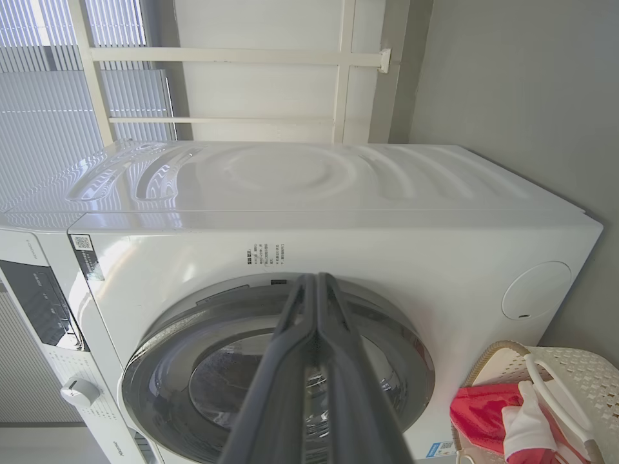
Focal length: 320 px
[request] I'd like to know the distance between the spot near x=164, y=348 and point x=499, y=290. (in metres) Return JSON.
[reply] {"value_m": 0.441}
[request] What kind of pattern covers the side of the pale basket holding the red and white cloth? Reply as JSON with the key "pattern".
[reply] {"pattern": "small holes"}
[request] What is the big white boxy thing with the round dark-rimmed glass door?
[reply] It is a front-loading washing machine.
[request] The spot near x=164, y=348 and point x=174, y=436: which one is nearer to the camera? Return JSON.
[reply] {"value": "spot near x=164, y=348"}
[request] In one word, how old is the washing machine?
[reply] Unknown
